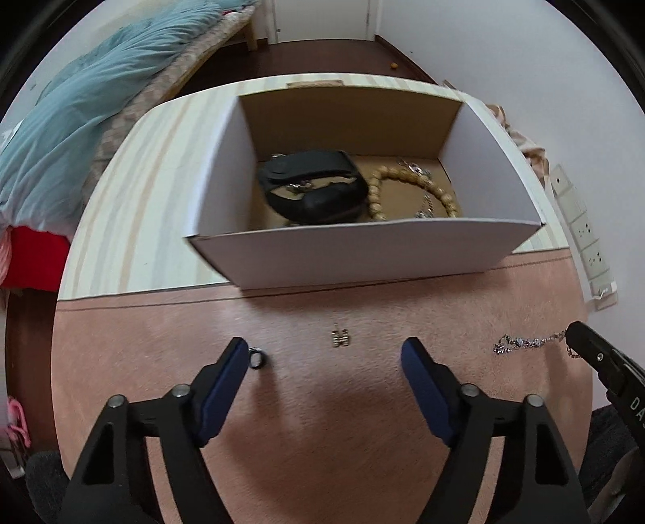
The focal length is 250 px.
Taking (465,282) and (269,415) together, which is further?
(465,282)

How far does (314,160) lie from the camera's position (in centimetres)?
12.6

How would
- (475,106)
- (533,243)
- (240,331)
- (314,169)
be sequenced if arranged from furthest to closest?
(475,106) > (533,243) > (240,331) > (314,169)

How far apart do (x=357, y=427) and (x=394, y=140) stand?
0.214 metres

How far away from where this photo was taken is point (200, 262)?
16.2 centimetres

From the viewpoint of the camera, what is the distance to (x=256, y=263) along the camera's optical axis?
0.379 ft

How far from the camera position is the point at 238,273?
12.7 cm

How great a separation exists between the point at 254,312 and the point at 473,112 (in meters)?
0.212

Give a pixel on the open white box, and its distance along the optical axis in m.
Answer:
(363, 250), 0.111 m

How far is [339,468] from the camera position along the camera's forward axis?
113mm

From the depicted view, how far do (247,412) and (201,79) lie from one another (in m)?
1.936

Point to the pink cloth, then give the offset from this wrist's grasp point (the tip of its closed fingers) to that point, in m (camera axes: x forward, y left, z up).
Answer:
(322, 423), offset (-0.006, 0.001, -0.052)

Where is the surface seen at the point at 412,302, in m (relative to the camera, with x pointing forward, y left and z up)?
(0.152, -0.057, -0.018)

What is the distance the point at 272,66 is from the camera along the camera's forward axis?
45.68 inches

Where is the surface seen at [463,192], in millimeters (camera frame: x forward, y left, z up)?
(171, -113, 66)

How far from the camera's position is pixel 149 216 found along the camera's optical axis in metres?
0.179

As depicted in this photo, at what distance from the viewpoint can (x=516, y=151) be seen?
0.223 meters

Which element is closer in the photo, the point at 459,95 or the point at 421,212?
the point at 421,212

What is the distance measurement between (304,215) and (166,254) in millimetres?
113
